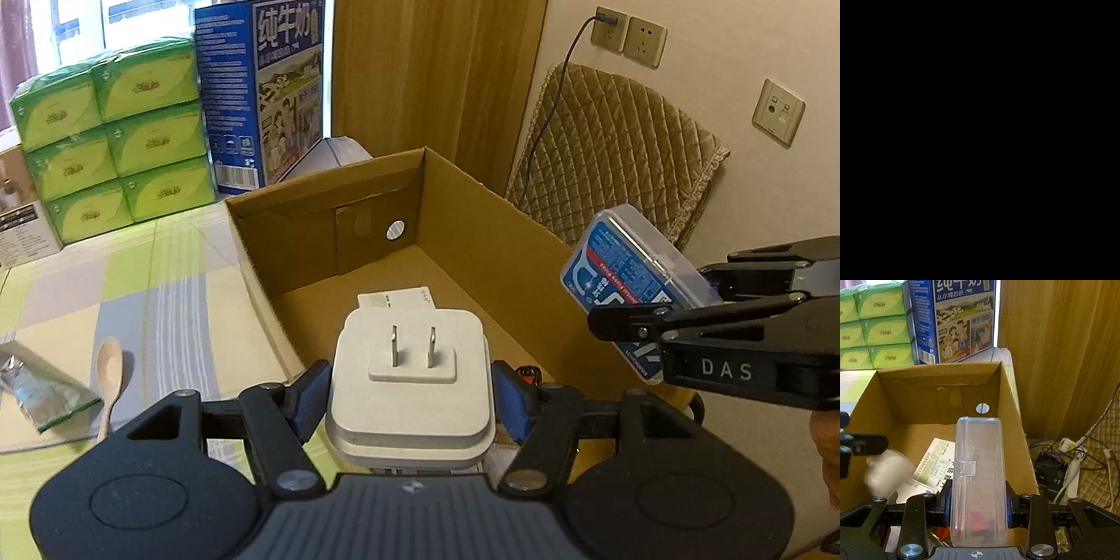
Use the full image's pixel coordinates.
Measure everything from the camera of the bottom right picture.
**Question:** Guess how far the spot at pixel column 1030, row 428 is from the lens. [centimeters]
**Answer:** Approximately 93.0 centimeters

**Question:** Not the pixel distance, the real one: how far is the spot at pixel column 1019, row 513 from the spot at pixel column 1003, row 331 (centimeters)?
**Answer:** Approximately 64.2 centimeters

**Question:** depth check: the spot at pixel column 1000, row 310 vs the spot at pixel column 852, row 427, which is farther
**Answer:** The spot at pixel column 1000, row 310

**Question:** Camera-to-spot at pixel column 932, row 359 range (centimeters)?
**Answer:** Approximately 56.1 centimeters

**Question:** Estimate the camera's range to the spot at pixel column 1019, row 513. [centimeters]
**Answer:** Approximately 9.2 centimeters

